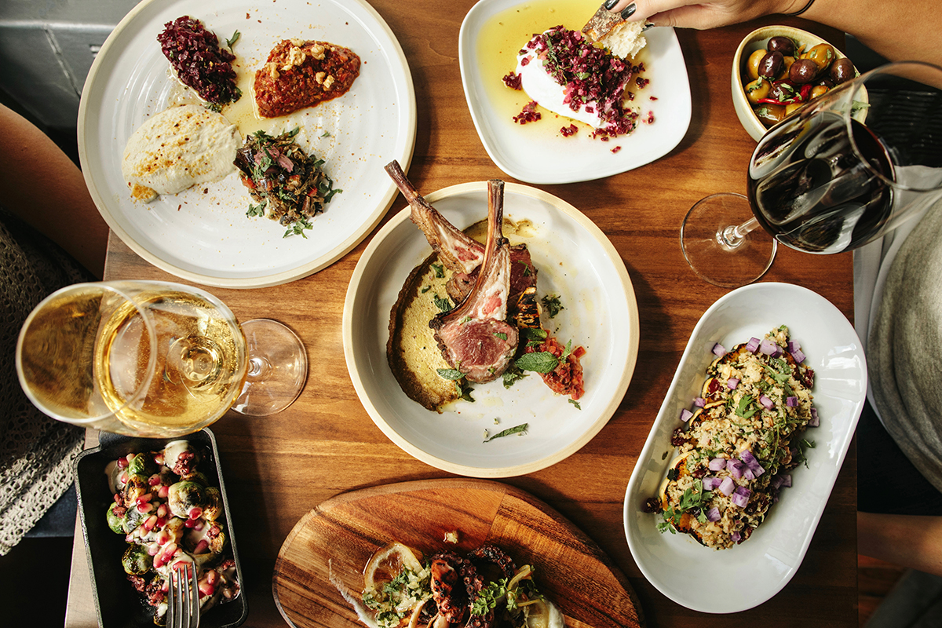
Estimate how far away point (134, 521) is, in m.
0.624
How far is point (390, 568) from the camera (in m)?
0.640
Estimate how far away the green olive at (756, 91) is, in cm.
64.9
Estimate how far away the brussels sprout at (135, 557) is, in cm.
62.7
